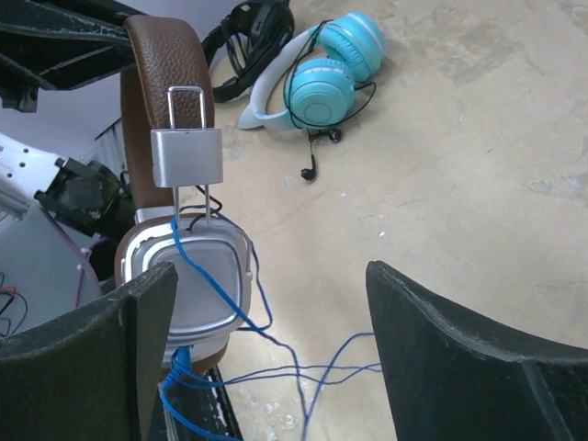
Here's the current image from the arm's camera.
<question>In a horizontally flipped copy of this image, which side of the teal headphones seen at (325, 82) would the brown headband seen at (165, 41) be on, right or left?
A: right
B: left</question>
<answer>A: right</answer>
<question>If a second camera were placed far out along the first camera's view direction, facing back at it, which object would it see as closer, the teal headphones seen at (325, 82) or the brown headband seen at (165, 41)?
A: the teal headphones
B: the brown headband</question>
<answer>A: the teal headphones</answer>
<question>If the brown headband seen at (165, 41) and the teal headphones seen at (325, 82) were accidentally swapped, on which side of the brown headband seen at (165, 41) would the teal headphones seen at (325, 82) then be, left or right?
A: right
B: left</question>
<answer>B: left</answer>
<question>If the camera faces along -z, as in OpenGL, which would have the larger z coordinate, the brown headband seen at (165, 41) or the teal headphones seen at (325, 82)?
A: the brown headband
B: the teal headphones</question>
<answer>A: the brown headband</answer>
